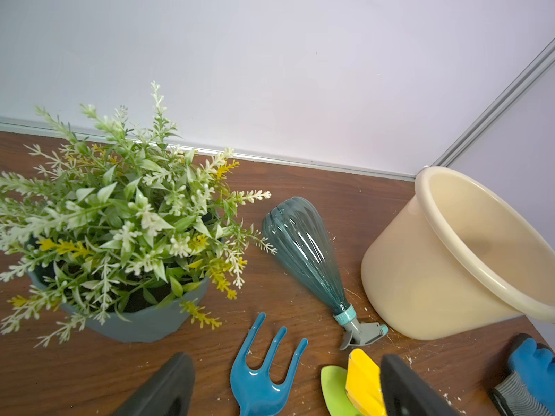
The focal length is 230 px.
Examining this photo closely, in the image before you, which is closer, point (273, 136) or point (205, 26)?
point (205, 26)

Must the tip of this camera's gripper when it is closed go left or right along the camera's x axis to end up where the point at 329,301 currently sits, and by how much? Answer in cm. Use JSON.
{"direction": "right", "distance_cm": 7.1}

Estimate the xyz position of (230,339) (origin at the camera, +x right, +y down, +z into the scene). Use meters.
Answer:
(-0.056, 0.150, 0.274)

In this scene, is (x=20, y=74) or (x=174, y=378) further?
(x=20, y=74)

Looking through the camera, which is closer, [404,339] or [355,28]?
[404,339]

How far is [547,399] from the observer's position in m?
0.34

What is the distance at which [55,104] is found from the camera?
0.39 meters

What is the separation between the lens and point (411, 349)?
34.1 cm

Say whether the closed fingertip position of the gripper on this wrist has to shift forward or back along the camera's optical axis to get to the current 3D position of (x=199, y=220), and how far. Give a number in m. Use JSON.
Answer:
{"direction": "forward", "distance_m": 0.065}

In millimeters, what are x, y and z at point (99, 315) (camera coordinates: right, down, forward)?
(-108, 61, 140)

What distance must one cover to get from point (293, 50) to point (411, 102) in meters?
0.33

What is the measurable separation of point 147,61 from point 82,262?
1.128 feet

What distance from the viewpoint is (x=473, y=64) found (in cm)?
53.0

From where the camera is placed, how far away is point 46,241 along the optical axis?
131 millimetres

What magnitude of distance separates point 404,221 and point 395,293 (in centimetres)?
9.2

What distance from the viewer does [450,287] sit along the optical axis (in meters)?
0.24

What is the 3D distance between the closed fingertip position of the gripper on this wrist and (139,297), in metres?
0.13

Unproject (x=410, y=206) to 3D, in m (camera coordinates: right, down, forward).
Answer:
(0.176, -0.001, 0.304)

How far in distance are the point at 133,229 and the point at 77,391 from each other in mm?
190

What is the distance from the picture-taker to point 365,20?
0.41m

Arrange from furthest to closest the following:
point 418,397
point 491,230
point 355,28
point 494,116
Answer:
point 494,116 → point 355,28 → point 491,230 → point 418,397

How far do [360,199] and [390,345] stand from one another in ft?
0.99

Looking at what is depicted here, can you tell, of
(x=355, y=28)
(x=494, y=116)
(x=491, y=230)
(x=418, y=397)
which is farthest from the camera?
(x=494, y=116)

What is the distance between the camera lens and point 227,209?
192 millimetres

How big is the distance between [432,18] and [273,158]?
0.38 m

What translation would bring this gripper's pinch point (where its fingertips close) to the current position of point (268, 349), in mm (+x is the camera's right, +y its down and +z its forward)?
(-14, 108, 190)

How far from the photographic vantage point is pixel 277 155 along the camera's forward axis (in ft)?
1.81
